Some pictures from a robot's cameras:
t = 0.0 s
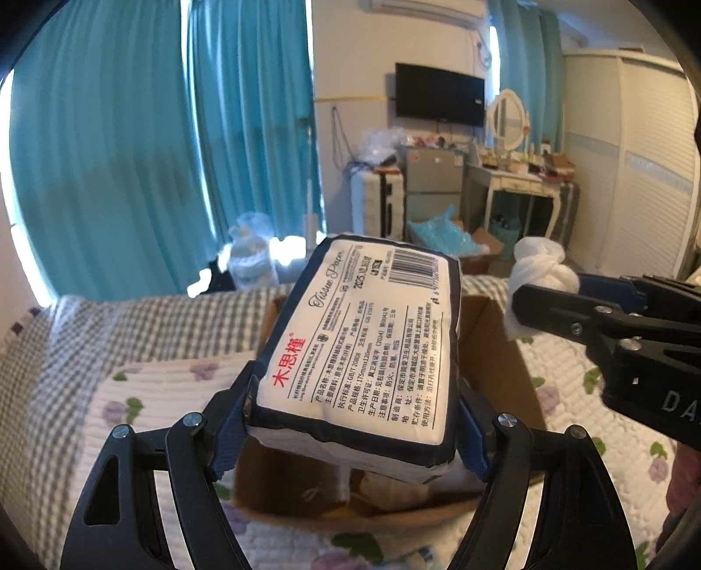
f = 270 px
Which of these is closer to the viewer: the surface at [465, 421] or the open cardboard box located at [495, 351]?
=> The surface at [465, 421].
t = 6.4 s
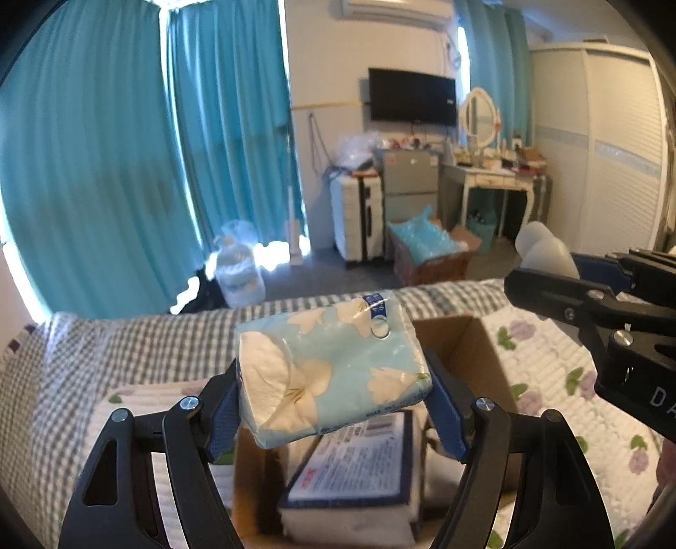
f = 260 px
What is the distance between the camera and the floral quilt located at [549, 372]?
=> Around 24.9 cm.
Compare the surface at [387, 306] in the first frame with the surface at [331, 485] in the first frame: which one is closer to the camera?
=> The surface at [387, 306] in the first frame.
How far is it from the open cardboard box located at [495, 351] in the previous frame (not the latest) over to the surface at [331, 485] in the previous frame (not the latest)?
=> Around 20.0 cm.
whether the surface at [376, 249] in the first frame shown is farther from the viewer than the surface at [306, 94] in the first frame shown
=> No.
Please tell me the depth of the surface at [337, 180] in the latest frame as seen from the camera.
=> Around 152.3 cm.
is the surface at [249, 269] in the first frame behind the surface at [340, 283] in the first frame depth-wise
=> Yes.
